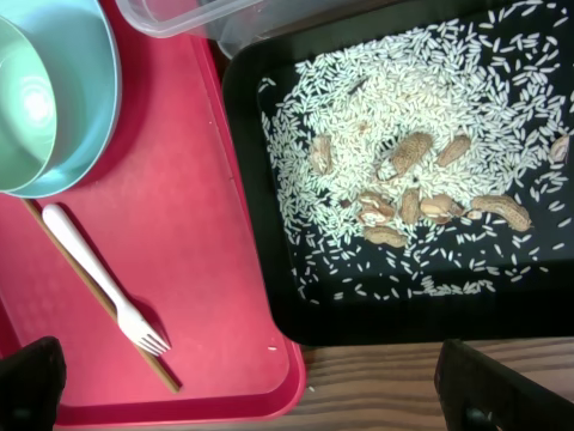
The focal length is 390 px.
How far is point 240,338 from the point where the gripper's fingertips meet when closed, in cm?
22.1

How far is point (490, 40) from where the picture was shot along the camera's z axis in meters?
0.22

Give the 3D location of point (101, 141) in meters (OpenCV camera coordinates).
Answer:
(-0.136, -0.054, 0.271)

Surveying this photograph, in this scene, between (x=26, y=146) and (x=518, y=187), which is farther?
(x=26, y=146)

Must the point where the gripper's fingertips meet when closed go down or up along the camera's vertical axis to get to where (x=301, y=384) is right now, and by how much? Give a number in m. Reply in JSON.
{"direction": "down", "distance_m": 0.090}

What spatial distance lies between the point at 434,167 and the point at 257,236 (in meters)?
0.12

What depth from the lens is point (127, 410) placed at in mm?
348

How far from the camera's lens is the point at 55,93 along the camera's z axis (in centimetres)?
23.0

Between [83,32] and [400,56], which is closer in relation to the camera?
[400,56]

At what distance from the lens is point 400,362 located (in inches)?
11.24

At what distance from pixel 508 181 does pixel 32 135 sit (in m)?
0.34

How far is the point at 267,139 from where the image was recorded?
10.26 inches

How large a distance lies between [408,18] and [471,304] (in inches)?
6.95

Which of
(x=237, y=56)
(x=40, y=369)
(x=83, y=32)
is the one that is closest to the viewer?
(x=40, y=369)

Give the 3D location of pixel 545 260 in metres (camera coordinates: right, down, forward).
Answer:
(0.154, 0.027, 0.247)

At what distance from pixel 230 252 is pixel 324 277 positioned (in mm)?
71

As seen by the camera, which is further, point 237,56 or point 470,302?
point 470,302

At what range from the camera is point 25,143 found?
29.4 cm

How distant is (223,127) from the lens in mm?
260

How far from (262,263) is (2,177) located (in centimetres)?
21.0

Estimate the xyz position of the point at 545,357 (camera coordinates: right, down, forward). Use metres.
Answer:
(0.165, 0.091, 0.264)

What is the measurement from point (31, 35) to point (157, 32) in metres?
0.14

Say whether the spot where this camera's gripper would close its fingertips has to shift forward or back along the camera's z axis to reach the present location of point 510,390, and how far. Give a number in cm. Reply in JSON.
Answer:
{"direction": "back", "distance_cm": 2.1}

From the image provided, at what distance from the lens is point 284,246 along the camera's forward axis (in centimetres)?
27.6

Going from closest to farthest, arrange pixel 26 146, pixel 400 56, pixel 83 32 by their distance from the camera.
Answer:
pixel 400 56 → pixel 83 32 → pixel 26 146

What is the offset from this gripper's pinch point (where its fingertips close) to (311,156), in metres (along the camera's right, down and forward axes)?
(0.025, -0.073, 0.160)

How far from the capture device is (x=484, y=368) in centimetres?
8.1
